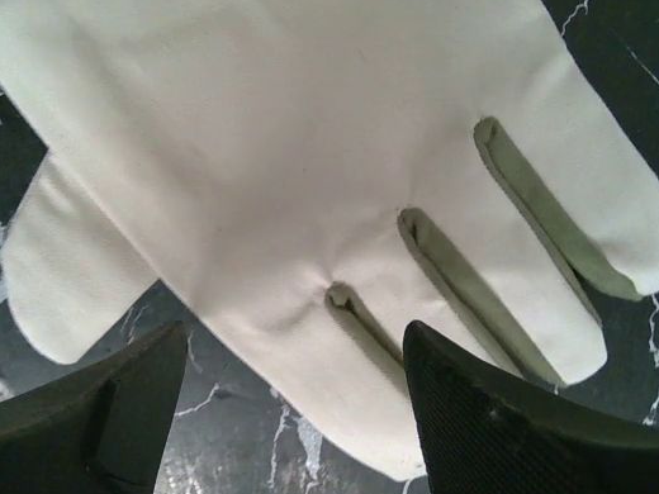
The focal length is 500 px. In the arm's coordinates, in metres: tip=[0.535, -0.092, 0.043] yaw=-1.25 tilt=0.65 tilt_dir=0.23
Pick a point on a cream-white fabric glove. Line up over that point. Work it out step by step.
Cream-white fabric glove: at (346, 148)
Where the gripper would land: (293, 315)
Offset right in the picture ≈ 0.016 m
Offset up in the picture ≈ 0.054 m
Picture right, in the arm's axes = (cos(yaw), sin(yaw)) = (cos(-1.25), sin(-1.25)) = (0.315, -0.949)
Picture up, in the arm's axes = (-sin(yaw), cos(yaw)) = (0.949, 0.315)
Move = offset right × picture right + offset up × picture up = 0.016 × (0.315, -0.949) + 0.054 × (0.949, 0.315) = (0.056, 0.002) m
Target = tip + move = (0.535, -0.092) + (0.056, 0.002) = (0.591, -0.090) m
Distance to move = √(0.056² + 0.002²) = 0.056 m
Already lined up (within 0.02 m)? 0.056 ≥ 0.02, so no
